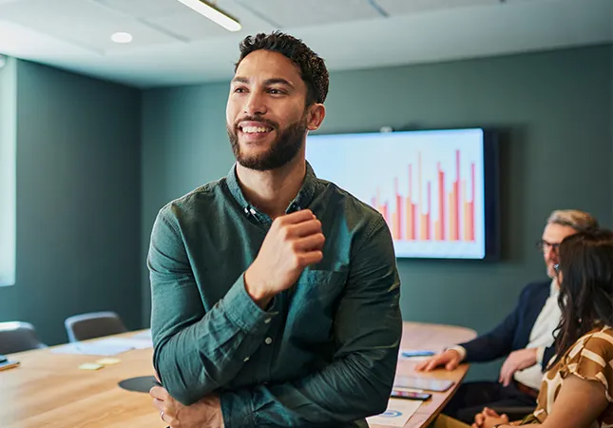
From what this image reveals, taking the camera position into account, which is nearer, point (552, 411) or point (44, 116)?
point (552, 411)

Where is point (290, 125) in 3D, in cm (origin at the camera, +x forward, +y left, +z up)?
(135, 3, 18)

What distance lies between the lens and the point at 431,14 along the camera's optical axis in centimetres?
397

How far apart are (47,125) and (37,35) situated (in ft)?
3.40

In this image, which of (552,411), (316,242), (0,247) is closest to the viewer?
(316,242)

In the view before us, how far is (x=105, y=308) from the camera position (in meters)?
5.85

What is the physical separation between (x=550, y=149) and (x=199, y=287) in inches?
163

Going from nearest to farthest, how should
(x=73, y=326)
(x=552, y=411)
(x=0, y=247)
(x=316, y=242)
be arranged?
(x=316, y=242) < (x=552, y=411) < (x=73, y=326) < (x=0, y=247)

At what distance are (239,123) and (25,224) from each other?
4224 millimetres

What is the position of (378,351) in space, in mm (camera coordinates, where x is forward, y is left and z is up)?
(1311, -144, -273)

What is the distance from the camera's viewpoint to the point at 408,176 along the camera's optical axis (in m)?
5.18

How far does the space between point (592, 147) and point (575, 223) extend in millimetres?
1686

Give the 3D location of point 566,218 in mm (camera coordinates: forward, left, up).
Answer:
(3375, -1335, -22)

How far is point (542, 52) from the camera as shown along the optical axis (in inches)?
193

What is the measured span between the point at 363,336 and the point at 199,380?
334 millimetres

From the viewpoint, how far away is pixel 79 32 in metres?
4.35

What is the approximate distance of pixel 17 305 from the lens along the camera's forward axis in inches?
197

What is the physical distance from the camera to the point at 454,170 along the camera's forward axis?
503 centimetres

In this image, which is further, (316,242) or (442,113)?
(442,113)

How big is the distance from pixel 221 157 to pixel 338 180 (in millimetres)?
1189

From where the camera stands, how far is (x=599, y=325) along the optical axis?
80.0 inches

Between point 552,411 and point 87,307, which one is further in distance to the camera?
point 87,307

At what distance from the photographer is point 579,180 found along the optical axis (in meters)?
4.79
